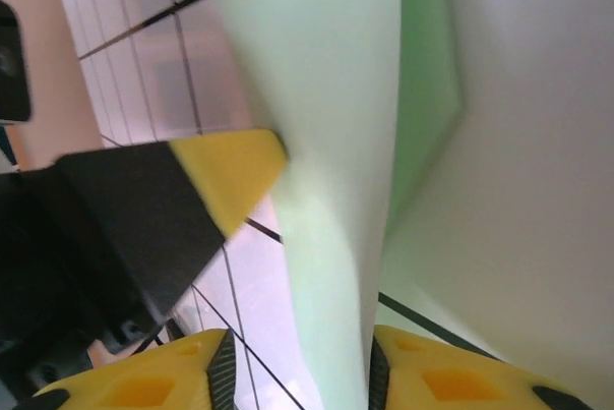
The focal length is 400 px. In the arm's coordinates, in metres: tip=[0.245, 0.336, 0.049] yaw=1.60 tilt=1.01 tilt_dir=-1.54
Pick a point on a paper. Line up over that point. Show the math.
Paper: at (334, 205)
Where the gripper would land: (409, 289)
Gap right in the image ≈ -0.030 m
Gap up in the image ≈ 0.015 m
Image right, in the arm's axes = (cos(yaw), sin(yaw)) = (cos(1.60), sin(1.60)) = (-0.029, 1.000)
Image up, in the arm's axes = (-sin(yaw), cos(yaw)) = (-1.000, -0.029)
Move = gap right × image right + gap up × image up = -0.030 × (-0.029, 1.000) + 0.015 × (-1.000, -0.029) = (-0.014, -0.030) m
Target = tip + move = (0.245, 0.336) + (-0.014, -0.030) = (0.231, 0.306) m
Length of the move = √((-0.014)² + (-0.030)²) = 0.033 m
Lined up to begin with (within 0.02 m)? 0.033 ≥ 0.02, so no
